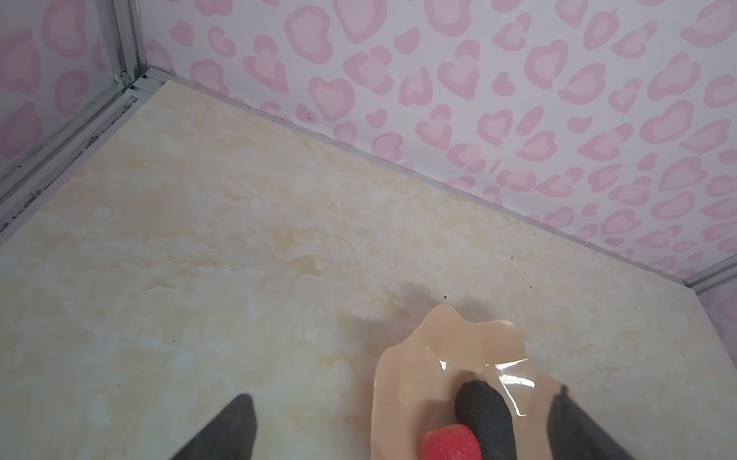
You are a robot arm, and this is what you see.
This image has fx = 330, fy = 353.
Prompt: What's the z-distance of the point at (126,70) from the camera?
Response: 53cm

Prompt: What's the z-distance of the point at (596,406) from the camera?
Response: 44cm

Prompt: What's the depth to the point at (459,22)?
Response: 43cm

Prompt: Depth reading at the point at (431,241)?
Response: 51cm

